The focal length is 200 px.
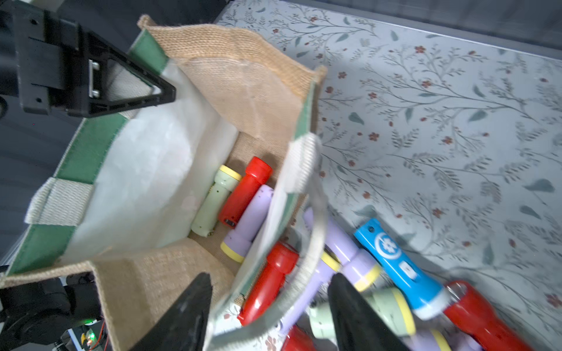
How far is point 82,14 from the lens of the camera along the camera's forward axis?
39.4 cm

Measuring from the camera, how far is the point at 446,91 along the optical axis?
0.335 meters

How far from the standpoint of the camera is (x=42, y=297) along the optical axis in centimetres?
26.3

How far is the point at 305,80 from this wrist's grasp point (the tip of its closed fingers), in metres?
0.128

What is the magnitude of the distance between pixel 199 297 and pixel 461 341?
1.040 feet

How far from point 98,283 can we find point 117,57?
0.172m

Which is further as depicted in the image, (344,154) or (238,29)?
(344,154)

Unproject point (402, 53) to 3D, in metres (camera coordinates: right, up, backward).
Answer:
(0.251, 0.214, -0.379)

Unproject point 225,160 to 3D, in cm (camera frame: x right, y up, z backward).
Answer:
(-9.0, 2.2, -37.8)

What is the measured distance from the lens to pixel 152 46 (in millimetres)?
192

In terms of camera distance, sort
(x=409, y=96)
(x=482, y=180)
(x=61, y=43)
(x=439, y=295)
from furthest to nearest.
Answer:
(x=409, y=96), (x=482, y=180), (x=439, y=295), (x=61, y=43)

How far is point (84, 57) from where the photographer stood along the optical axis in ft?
0.514

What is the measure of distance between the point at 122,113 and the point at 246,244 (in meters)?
0.231

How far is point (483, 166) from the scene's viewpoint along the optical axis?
28.8 centimetres

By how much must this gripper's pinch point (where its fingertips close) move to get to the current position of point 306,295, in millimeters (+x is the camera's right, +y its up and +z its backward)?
(47, -106, -171)

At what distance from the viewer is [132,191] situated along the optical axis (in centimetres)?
23.4

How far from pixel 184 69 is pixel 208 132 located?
3.97 inches

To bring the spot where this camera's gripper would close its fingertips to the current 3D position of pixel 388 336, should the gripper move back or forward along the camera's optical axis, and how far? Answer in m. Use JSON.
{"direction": "back", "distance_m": 0.033}

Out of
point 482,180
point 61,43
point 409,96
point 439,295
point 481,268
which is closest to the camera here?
point 61,43

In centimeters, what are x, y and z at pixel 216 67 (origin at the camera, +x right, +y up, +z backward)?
(-5.7, 10.0, -20.2)

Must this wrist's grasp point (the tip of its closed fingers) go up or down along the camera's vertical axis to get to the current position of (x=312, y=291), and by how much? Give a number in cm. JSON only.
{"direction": "down", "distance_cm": 10.1}

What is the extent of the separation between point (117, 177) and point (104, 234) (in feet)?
0.195

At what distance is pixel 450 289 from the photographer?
0.243 metres

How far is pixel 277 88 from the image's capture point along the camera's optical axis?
186 millimetres

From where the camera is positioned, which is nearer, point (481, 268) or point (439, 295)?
point (439, 295)

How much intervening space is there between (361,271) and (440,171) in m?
0.193

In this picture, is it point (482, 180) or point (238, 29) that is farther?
point (482, 180)
